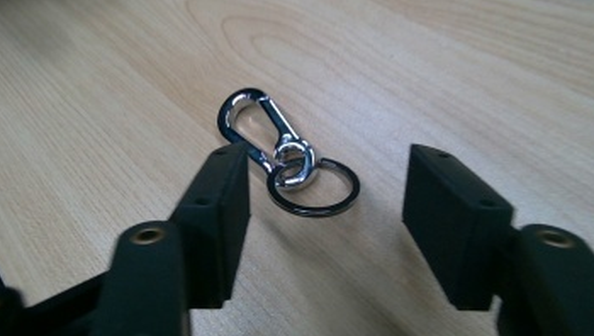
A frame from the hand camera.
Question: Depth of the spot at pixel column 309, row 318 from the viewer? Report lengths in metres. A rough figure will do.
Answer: 0.11 m

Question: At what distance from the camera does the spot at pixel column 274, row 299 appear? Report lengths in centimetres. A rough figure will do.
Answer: 11 cm

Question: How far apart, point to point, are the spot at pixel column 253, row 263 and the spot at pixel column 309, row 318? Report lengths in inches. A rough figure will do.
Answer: 1 in

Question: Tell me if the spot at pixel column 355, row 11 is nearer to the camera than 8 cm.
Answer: No

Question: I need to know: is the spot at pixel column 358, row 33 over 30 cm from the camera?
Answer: No

